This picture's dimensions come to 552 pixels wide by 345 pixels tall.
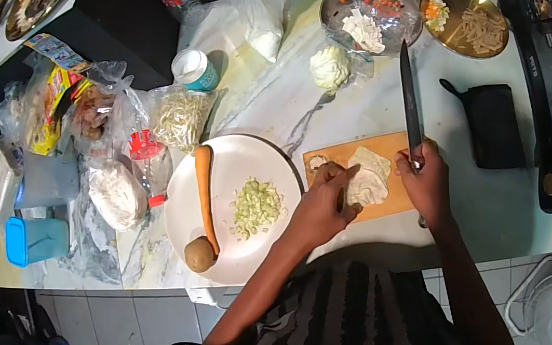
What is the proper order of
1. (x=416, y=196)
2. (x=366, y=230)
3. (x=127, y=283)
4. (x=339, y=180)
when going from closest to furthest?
(x=416, y=196) < (x=339, y=180) < (x=366, y=230) < (x=127, y=283)

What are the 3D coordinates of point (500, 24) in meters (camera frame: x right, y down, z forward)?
(0.436, -0.344, 0.499)

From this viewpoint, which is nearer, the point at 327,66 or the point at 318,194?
the point at 318,194

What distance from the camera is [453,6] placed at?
1.761 ft

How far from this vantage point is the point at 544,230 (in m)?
0.451

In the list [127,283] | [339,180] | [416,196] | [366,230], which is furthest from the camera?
[127,283]

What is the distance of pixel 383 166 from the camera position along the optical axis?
51.7 centimetres

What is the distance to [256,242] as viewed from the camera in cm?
54.8

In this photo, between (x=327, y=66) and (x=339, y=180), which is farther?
(x=327, y=66)

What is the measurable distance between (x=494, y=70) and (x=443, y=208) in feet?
1.173

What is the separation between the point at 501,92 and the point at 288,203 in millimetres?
458

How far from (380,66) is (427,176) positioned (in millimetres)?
244

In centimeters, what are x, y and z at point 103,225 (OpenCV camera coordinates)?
(-39.0, 9.5, 62.9)

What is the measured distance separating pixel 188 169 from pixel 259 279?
0.804 ft

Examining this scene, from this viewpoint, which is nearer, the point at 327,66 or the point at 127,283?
the point at 327,66

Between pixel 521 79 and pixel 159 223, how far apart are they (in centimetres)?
78.7

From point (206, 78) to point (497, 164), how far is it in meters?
0.553

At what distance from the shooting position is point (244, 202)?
1.805 feet

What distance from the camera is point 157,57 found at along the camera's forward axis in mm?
641

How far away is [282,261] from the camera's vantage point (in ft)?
1.395

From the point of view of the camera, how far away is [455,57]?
0.535m

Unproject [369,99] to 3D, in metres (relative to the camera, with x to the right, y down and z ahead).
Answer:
(0.161, -0.135, 0.547)

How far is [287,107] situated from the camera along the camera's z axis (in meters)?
0.574
